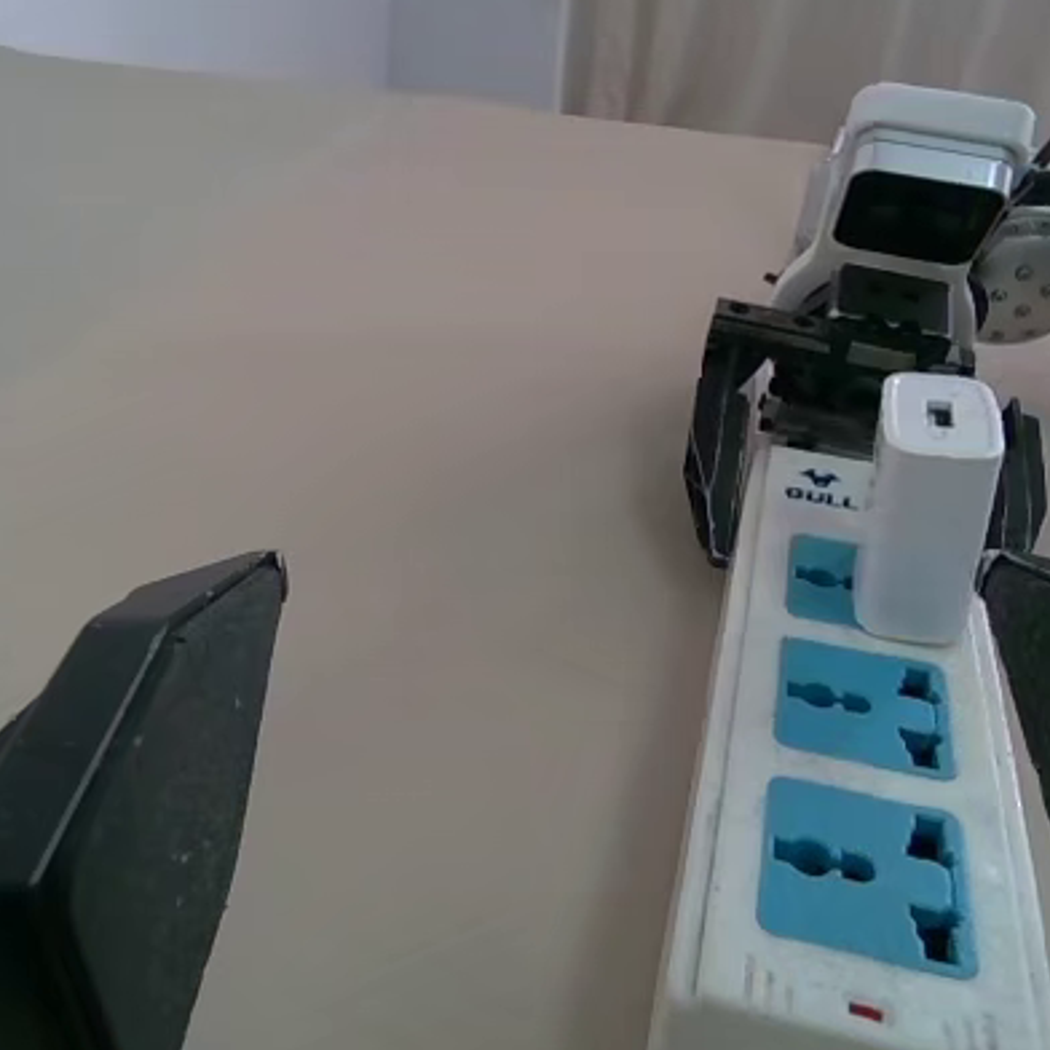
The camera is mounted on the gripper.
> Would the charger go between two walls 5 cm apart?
Yes.
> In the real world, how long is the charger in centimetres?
5.7 cm.
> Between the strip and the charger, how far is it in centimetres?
7.4 cm.
